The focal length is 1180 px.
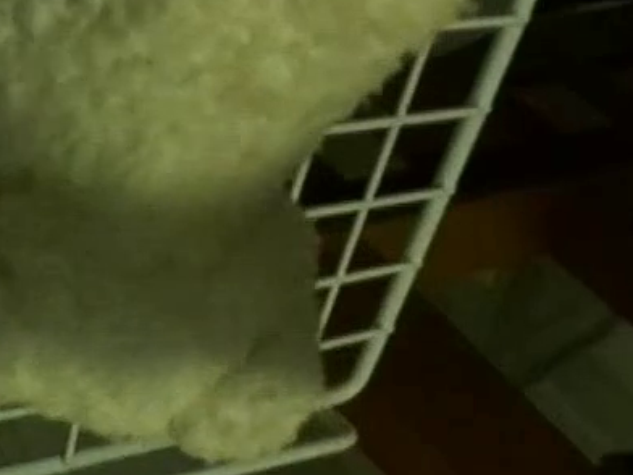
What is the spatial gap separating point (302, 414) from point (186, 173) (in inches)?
2.14

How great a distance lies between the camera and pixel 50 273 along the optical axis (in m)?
0.198

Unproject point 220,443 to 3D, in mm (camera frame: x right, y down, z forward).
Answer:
(-17, 37, 216)

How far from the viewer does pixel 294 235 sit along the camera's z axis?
0.217 m

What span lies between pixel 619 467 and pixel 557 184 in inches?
27.66

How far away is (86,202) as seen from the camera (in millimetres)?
194

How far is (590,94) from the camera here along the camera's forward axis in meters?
1.020

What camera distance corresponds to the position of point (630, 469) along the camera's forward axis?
161 mm

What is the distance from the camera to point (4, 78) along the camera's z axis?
0.185 metres

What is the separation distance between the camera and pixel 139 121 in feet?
0.616

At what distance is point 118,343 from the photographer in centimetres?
20.3

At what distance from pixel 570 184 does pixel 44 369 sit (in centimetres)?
69.1

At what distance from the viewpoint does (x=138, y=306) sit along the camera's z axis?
0.201 meters

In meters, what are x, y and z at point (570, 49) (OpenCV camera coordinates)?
(0.192, -0.146, 1.031)

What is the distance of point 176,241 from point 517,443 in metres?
0.572

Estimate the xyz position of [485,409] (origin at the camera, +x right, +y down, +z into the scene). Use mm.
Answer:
(100, 106, 760)
